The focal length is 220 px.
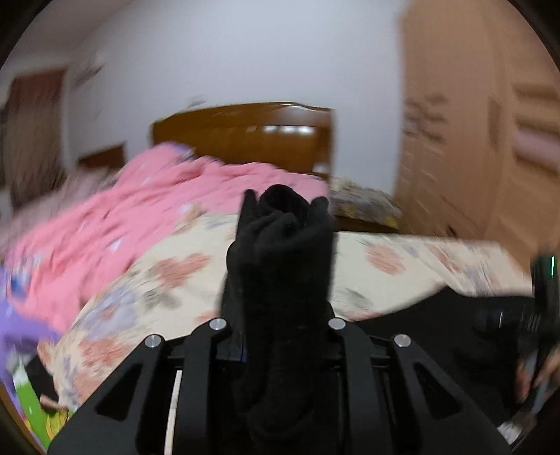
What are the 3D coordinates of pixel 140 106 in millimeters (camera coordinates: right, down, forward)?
(-1534, -1360, 1704)

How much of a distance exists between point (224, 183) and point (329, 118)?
98.5 cm

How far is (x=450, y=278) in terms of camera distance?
355 mm

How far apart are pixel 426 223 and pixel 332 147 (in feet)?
3.145

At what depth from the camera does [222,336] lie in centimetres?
7.5

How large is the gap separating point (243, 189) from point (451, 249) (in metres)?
0.924

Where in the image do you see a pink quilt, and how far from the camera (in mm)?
(123, 217), 703 mm

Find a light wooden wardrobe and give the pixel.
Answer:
(472, 140)

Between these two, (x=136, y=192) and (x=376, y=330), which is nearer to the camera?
(x=376, y=330)

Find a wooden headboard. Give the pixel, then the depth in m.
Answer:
(244, 133), 1.600 m

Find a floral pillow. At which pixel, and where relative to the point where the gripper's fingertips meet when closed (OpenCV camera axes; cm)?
(363,203), offset (59.3, -22.9, 130.0)

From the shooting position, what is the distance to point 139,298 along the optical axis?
314 mm

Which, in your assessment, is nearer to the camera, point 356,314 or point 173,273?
point 356,314

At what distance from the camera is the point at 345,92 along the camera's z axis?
1.416 m

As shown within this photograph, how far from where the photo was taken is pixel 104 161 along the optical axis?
2028 mm

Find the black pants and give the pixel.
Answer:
(280, 280)

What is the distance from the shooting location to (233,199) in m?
0.925

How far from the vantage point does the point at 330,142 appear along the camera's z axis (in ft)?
5.139

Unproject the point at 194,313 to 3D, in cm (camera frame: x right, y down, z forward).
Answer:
(-13.8, 13.3, 30.9)

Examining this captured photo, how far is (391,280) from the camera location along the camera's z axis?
0.375 m

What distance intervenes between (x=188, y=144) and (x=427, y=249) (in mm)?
1891
